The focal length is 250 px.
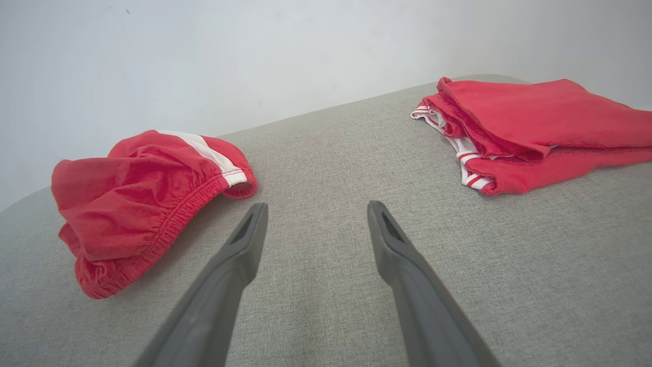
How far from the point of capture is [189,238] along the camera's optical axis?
0.756 feet

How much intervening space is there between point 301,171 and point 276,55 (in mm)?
392

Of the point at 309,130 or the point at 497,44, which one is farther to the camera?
the point at 497,44

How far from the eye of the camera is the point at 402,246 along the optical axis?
0.284 feet

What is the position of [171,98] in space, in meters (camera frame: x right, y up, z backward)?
(-0.358, 0.242, -0.569)

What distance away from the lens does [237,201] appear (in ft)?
0.840

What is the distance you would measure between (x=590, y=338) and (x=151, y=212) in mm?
292

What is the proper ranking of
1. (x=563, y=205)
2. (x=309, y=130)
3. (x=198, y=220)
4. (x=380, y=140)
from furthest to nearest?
(x=309, y=130), (x=380, y=140), (x=198, y=220), (x=563, y=205)

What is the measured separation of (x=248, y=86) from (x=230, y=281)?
589mm

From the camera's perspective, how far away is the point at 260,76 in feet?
1.820

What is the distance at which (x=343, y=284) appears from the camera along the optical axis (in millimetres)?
170

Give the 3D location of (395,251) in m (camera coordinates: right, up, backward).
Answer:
(0.024, -0.017, -0.085)

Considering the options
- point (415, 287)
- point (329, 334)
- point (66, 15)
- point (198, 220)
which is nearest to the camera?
point (415, 287)

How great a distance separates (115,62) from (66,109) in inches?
7.35

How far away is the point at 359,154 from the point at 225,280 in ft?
0.729

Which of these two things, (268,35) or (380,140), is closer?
(380,140)

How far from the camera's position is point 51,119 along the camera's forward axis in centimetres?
57.0

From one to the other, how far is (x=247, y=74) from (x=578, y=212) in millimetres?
599

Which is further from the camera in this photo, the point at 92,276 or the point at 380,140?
the point at 380,140

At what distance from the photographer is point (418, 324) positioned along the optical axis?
0.215 feet

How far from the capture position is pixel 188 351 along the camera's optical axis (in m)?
0.055

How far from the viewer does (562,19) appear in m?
0.509

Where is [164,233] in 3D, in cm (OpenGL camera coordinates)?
(-13.0, -2.5, -19.8)
